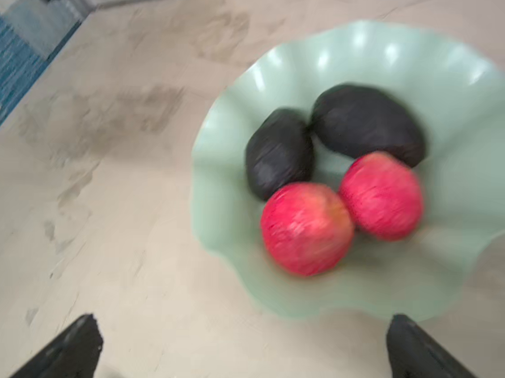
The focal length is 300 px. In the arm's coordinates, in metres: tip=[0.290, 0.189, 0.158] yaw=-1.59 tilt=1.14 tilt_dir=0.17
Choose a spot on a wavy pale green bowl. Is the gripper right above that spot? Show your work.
Wavy pale green bowl: at (476, 170)
Spot straight below the gripper: (321, 372)
Offset right in the picture ~ 0.114 m
Offset up in the picture ~ 0.087 m
Picture right, in the arm's axes = (cos(yaw), sin(yaw)) = (cos(-1.59), sin(-1.59)) = (-0.019, -1.000)
Picture up, in the arm's axes = (-sin(yaw), cos(yaw)) = (1.000, -0.019)
Move = offset right * picture right + offset up * picture up = 0.114 * (-0.019, -1.000) + 0.087 * (1.000, -0.019) = (0.085, -0.116) m
Goal = tip + move = (0.290, 0.189) + (0.085, -0.116) = (0.375, 0.073) m
Distance to move = sqrt(0.085**2 + (-0.116)**2) = 0.144 m
Lined up (within 0.02 m)? 0.144 >= 0.02, so no
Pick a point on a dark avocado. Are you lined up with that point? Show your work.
Dark avocado: at (359, 122)
Spot straight below the gripper: (321, 372)
Offset right in the picture ~ 0.061 m
Offset up in the picture ~ 0.145 m
Picture right, in the arm's axes = (cos(yaw), sin(yaw)) = (cos(-1.59), sin(-1.59)) = (-0.019, -1.000)
Picture up, in the arm's axes = (-sin(yaw), cos(yaw)) = (1.000, -0.019)
Move = offset right * picture right + offset up * picture up = 0.061 * (-0.019, -1.000) + 0.145 * (1.000, -0.019) = (0.144, -0.064) m
Goal = tip + move = (0.290, 0.189) + (0.144, -0.064) = (0.434, 0.125) m
Distance to move = sqrt(0.144**2 + (-0.064)**2) = 0.158 m
Lined up (within 0.02 m)? 0.158 >= 0.02, so no
